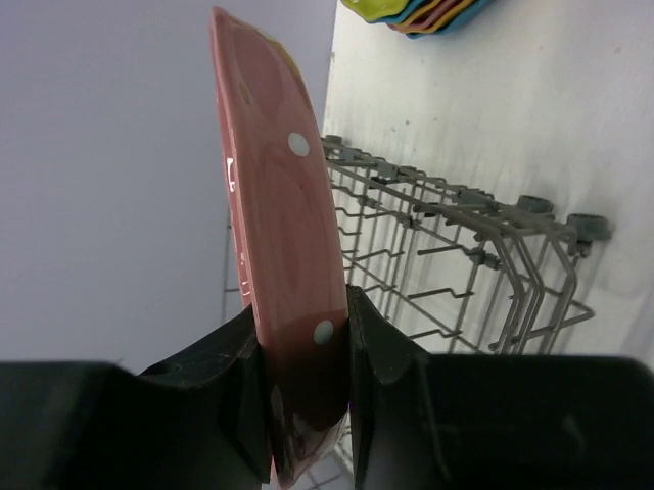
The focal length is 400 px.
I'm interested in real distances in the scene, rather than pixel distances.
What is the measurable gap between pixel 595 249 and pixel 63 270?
1.977 ft

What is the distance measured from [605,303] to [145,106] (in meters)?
0.549

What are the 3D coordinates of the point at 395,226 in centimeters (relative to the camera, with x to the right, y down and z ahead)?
(8.2, -3.0, 49.9)

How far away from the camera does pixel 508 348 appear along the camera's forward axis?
36.2 cm

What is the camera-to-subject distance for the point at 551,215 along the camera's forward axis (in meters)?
0.332

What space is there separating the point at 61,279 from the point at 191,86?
312 millimetres

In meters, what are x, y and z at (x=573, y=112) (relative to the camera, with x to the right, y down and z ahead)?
(0.197, -0.111, 0.320)

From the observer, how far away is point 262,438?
0.346ft

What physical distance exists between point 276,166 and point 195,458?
0.060 meters

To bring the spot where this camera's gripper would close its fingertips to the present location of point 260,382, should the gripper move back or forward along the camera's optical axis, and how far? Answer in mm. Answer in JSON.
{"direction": "back", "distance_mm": 47}

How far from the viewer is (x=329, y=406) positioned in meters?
0.108

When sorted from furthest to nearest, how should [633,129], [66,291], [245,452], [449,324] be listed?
[66,291] > [449,324] > [633,129] > [245,452]

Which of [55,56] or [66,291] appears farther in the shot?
[66,291]

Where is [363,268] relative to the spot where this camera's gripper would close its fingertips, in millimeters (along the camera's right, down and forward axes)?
(51, 9, 399)

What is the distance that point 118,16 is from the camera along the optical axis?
472 millimetres

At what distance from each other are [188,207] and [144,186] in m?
0.066

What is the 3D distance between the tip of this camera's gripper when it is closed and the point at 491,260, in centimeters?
27.3

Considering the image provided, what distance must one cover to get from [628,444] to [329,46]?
2.210ft

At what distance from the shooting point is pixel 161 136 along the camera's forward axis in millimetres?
536

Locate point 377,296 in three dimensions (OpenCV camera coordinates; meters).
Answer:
(0.065, 0.063, 0.547)

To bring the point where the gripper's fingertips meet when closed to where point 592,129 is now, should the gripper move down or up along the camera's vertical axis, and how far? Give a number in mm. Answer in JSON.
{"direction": "up", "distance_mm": 111}

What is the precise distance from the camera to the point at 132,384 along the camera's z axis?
42 mm

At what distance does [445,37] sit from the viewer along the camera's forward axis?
1.405 ft

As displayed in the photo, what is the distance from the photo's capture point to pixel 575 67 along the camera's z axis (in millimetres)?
316

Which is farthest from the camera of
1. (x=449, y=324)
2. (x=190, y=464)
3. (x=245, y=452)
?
(x=449, y=324)

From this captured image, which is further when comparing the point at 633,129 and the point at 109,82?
the point at 109,82

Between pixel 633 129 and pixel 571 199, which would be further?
pixel 571 199
